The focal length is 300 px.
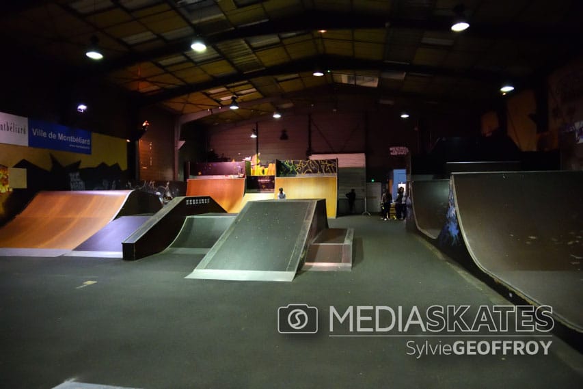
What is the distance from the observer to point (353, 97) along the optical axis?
19.1m

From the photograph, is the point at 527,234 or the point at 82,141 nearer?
the point at 527,234

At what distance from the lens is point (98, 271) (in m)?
5.31

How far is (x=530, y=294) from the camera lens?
3234 millimetres

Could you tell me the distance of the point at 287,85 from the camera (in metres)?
17.5

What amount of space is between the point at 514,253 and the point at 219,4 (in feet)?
31.4

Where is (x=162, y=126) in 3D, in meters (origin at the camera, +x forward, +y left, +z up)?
(16.88, 7.19, 3.77)

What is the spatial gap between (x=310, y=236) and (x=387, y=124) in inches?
599

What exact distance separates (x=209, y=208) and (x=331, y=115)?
12949 mm

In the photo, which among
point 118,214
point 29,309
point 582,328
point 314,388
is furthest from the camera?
point 118,214

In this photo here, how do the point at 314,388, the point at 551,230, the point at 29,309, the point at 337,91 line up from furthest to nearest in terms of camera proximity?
the point at 337,91
the point at 551,230
the point at 29,309
the point at 314,388

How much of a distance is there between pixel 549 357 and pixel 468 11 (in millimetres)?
9355

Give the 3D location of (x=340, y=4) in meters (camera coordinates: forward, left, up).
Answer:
(9.57, -1.53, 6.00)

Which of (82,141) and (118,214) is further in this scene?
(82,141)

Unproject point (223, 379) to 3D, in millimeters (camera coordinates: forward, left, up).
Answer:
(2133, 476, -1299)

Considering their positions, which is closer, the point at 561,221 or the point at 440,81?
the point at 561,221

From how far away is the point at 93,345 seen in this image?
2.65m

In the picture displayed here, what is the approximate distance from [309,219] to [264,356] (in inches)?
149

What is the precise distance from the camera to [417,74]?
13.8m

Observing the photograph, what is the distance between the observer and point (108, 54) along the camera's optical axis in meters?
10.6

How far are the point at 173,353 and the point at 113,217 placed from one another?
22.9 ft

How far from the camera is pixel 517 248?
14.6 feet

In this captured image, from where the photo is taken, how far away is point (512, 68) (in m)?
11.5
